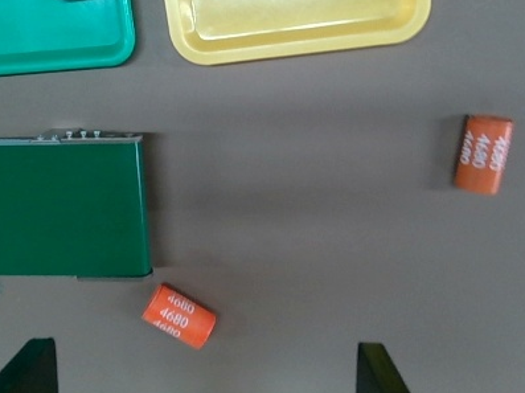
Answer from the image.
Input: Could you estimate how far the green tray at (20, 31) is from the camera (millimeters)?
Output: ~562 mm
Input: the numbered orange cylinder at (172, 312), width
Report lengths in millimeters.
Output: ~49 mm
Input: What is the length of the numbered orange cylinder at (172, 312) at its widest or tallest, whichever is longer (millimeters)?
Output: ~82 mm
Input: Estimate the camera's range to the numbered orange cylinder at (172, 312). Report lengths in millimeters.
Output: ~616 mm
